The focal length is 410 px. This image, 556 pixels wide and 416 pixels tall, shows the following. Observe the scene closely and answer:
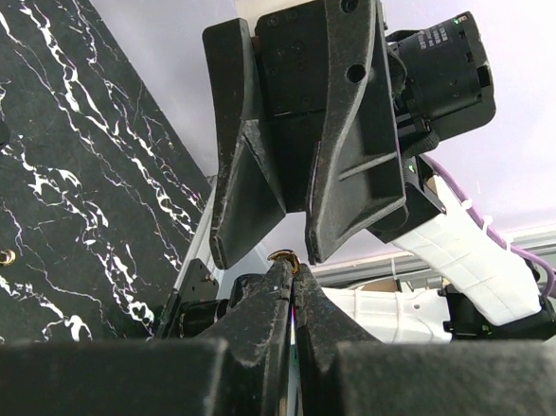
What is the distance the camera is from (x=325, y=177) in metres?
0.14

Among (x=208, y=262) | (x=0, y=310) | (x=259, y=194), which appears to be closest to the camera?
(x=259, y=194)

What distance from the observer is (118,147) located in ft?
1.68

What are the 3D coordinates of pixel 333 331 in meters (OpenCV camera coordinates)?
(0.011, 0.024, 0.080)

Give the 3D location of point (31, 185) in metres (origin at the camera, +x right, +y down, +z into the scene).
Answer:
(-0.229, -0.021, 0.391)

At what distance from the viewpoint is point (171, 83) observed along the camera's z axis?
0.61m

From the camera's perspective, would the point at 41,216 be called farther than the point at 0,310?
Yes

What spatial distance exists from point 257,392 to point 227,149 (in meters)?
0.13

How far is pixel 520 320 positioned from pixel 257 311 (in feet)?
1.34

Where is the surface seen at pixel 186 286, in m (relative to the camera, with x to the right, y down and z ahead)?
(-0.125, 0.108, 0.564)

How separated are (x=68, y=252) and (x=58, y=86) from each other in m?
0.18

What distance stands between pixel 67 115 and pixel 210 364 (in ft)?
1.59

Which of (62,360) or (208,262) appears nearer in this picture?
(62,360)

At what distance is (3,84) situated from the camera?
0.39 meters

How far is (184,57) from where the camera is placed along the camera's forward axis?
0.59 m

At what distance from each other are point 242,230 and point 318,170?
0.04 meters

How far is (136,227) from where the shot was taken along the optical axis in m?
0.51

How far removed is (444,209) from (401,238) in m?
0.04

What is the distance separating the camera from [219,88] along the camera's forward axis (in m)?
0.19

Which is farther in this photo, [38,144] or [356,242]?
[356,242]

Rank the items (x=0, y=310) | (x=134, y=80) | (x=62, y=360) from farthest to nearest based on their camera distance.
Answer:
1. (x=134, y=80)
2. (x=0, y=310)
3. (x=62, y=360)

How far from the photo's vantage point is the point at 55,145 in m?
0.43

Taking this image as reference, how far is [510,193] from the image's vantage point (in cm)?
69.5
